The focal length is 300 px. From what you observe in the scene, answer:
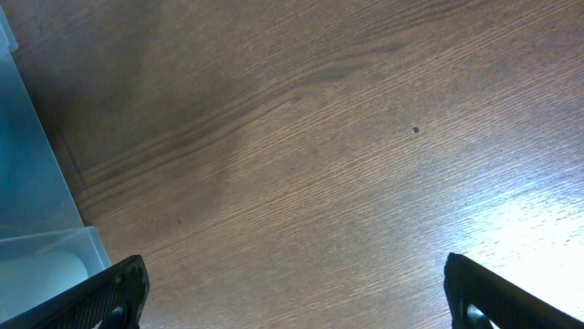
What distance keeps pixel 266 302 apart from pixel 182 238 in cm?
10.0

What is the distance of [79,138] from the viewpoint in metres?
0.30

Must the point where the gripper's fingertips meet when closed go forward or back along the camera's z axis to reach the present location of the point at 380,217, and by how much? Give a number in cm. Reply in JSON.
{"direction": "forward", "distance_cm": 16.2}

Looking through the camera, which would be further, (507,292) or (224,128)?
(224,128)

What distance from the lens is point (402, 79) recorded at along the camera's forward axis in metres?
0.25

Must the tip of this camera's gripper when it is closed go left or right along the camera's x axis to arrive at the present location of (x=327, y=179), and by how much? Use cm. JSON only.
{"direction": "right", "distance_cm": 3.4}

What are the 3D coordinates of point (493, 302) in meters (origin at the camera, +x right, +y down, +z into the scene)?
(0.048, 0.032, 0.069)

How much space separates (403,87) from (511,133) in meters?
0.09

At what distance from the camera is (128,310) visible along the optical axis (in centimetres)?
8.7

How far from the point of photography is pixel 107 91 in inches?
11.64

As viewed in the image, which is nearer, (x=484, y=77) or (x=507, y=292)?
(x=507, y=292)

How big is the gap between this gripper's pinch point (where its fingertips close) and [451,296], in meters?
0.05

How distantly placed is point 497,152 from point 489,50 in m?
0.08

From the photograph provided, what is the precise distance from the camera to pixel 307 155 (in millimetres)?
265

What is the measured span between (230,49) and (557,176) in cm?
29.6

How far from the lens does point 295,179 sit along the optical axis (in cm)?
26.7

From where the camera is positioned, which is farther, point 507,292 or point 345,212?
point 345,212

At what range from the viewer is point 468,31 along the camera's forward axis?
243 mm

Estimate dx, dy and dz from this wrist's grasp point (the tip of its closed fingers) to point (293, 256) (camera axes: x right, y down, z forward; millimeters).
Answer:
(4, 49, 174)

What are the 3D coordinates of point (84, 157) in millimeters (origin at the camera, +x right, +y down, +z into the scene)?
(-210, -6, 301)

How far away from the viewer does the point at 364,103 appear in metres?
0.26

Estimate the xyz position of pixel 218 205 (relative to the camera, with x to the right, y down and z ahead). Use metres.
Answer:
(-0.067, 0.039, 0.279)

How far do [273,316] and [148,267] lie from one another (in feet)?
0.43

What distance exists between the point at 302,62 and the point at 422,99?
108mm

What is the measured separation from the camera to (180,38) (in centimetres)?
28.3
